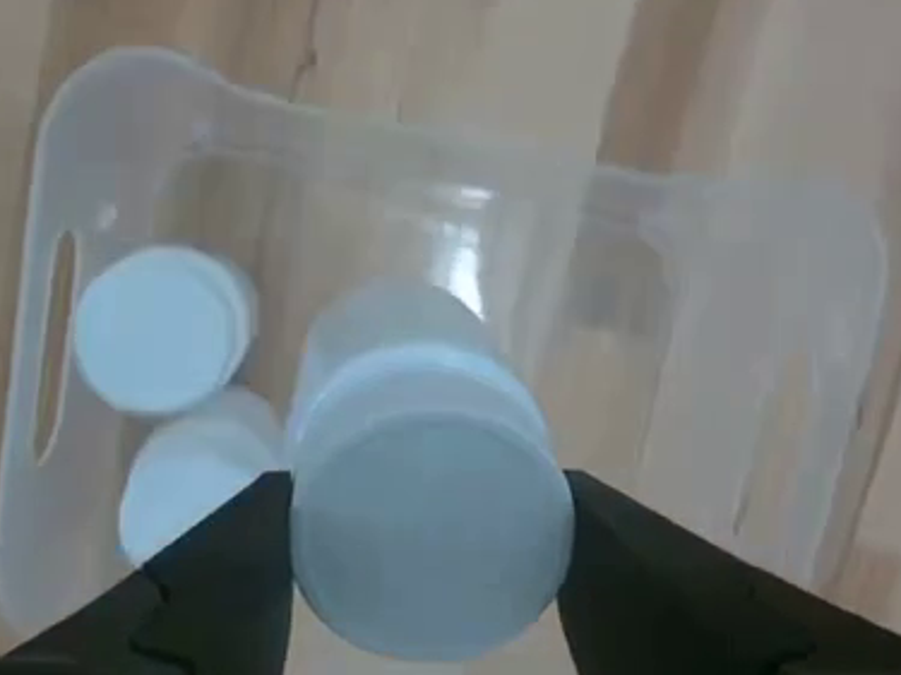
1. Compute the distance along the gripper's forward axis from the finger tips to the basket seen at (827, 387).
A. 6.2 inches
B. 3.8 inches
A.
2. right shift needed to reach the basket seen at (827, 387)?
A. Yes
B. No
A.
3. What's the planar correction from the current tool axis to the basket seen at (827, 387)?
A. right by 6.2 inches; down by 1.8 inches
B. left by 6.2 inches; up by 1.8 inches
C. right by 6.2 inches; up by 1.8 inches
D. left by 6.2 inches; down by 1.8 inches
A.
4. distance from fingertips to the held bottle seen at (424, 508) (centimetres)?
1.6 centimetres
